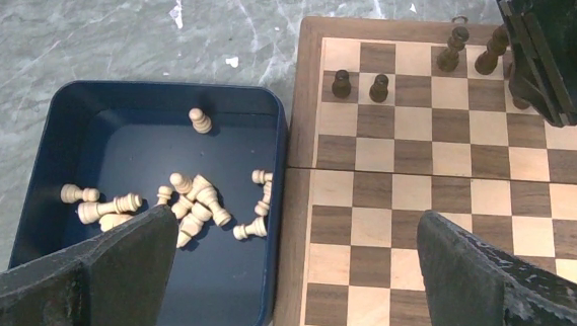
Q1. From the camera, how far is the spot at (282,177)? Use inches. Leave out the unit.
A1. 13.4

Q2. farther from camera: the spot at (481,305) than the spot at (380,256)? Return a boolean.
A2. false

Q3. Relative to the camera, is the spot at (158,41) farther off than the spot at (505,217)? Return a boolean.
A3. true

